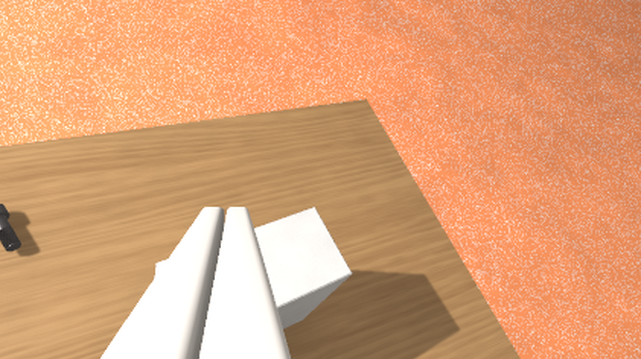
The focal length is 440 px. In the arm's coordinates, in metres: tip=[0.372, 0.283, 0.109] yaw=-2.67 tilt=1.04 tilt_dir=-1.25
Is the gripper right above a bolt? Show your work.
Bolt: pixel (0, 225)
Spot straight below the gripper: (192, 311)
Offset right in the image ≈ -0.127 m
Offset up in the image ≈ 0.073 m
Image right, in the arm's axes = (cos(yaw), sin(yaw)) = (cos(-2.67), sin(-2.67)) = (-0.891, -0.454)
Image up, in the arm's axes = (-sin(yaw), cos(yaw)) = (0.454, -0.891)
Move = offset right * image right + offset up * image up = -0.127 * (-0.891, -0.454) + 0.073 * (0.454, -0.891) = (0.146, -0.007) m
New position = tip + move = (0.372, 0.283) + (0.146, -0.007) = (0.518, 0.276) m
Distance to move = sqrt(0.146^2 + (-0.007)^2) = 0.146 m
Lined up (within 0.02 m)? 0.146 >= 0.02, so no
